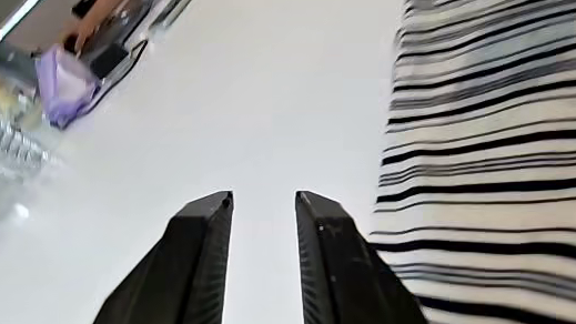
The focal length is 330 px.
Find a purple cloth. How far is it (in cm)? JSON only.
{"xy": [67, 80], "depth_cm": 60.5}
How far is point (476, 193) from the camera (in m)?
0.15
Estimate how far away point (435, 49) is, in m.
0.21
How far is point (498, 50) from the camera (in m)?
0.18
